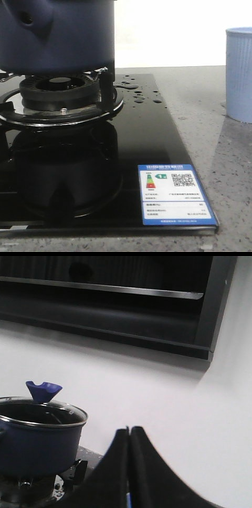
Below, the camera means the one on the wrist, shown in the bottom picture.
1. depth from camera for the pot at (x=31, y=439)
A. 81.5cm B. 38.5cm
B. 38.5cm
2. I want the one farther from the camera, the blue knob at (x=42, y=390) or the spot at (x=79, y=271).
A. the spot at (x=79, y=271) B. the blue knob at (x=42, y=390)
A. the spot at (x=79, y=271)
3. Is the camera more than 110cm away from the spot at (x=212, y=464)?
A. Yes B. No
B. No
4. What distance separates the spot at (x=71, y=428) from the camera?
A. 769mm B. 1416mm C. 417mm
C. 417mm
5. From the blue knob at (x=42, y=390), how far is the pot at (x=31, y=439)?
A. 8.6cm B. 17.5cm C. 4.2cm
A. 8.6cm
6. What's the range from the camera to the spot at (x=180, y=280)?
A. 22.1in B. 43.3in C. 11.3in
A. 22.1in
